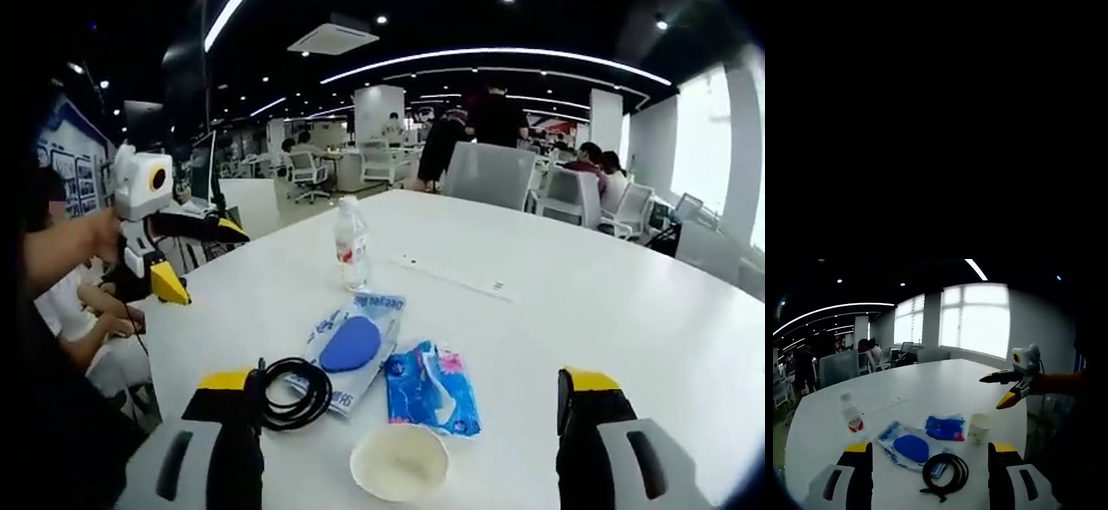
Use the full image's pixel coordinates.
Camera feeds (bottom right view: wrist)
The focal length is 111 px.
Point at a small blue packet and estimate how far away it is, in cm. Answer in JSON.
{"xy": [945, 427], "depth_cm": 36.0}
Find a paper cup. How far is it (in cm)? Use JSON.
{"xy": [979, 427], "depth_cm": 28.5}
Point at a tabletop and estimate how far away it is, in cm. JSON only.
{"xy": [930, 379], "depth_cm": 81.2}
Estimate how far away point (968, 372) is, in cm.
105.9
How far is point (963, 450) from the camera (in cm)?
29.5
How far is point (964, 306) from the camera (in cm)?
202.3
